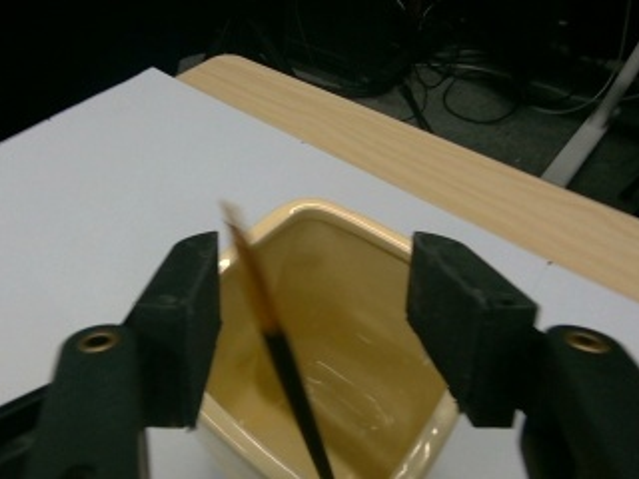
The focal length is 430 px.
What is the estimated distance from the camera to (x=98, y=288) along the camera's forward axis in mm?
256

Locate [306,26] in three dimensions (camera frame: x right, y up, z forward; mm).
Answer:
(-46, 706, 1437)

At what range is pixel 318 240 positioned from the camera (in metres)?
0.17

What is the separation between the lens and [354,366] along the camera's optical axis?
207 millimetres

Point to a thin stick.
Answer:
(276, 330)

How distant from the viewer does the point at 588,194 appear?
1269mm

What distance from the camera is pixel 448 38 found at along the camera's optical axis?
172.0 centimetres

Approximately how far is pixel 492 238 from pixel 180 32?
4.203 feet

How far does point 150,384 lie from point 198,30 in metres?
1.51

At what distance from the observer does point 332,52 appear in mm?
1481

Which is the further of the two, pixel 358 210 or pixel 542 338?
pixel 358 210

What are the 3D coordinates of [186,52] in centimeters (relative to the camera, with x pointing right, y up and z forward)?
(-43.0, 60.4, 136.4)

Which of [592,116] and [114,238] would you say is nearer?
[114,238]

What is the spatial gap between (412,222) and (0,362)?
0.26 meters

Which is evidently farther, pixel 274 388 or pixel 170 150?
pixel 170 150

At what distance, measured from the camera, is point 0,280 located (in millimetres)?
256

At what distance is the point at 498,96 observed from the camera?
1.58m

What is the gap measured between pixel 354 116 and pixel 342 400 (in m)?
0.29
